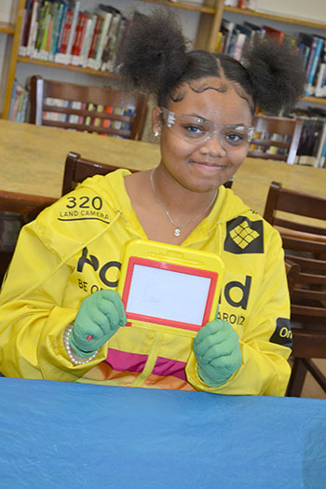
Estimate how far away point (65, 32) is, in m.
3.688
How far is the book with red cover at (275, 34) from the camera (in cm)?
400.6
